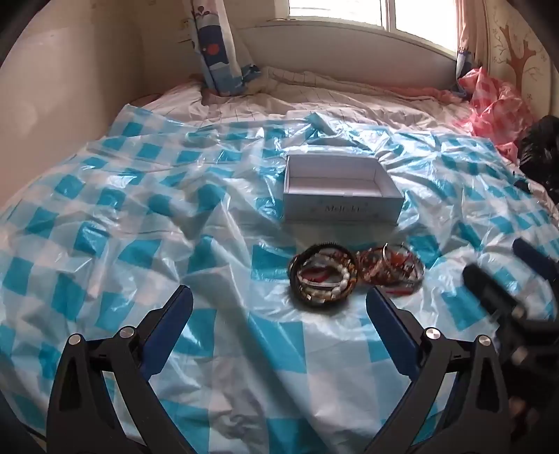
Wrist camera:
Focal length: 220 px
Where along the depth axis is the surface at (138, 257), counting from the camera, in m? 0.262
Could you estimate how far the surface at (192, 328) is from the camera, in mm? 196
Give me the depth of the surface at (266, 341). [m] 0.168
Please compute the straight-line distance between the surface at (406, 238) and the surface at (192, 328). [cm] 30.5
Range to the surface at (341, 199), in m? 0.282
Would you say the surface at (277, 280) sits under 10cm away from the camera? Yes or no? No.
